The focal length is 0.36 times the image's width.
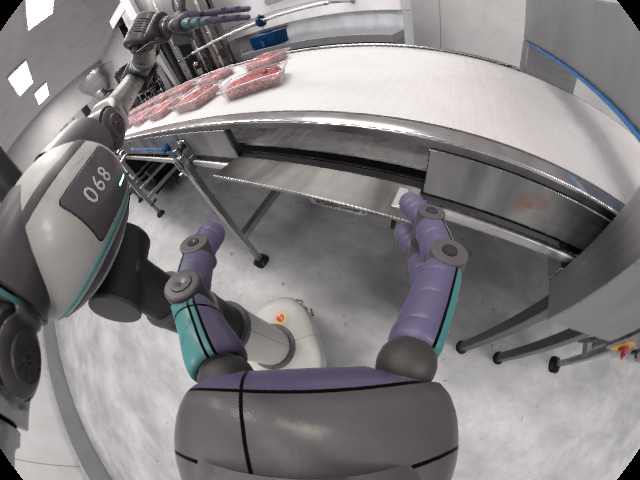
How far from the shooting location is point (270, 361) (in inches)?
27.52

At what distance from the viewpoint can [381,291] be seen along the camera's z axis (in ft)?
3.67

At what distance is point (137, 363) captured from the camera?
3.642ft

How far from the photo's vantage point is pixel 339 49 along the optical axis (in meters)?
0.79

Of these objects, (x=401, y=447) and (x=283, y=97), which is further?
(x=283, y=97)

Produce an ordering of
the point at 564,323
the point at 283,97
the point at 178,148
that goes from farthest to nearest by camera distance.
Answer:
1. the point at 178,148
2. the point at 283,97
3. the point at 564,323

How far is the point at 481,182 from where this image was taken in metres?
0.32

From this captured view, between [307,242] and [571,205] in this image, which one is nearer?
[571,205]

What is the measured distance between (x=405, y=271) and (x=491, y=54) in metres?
2.29

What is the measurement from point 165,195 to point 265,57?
6.578ft

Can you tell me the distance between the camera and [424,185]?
0.39 m

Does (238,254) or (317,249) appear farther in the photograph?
(238,254)

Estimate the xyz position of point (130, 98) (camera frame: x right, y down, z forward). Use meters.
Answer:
(-0.385, -0.287, 0.290)

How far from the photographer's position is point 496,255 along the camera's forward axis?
1055 mm

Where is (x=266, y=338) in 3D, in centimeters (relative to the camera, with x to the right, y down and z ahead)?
(-15.7, 28.9, 62.1)

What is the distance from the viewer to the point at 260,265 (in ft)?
4.36

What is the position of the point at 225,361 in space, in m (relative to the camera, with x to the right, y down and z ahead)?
(-0.021, 0.026, 0.042)

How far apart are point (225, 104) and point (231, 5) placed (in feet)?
5.79

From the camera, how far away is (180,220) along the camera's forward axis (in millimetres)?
1797

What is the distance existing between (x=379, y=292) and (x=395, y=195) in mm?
816

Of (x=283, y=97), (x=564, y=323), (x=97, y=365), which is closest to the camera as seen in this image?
(x=564, y=323)

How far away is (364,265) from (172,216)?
1.80 m

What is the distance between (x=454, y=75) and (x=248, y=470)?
30.20 inches
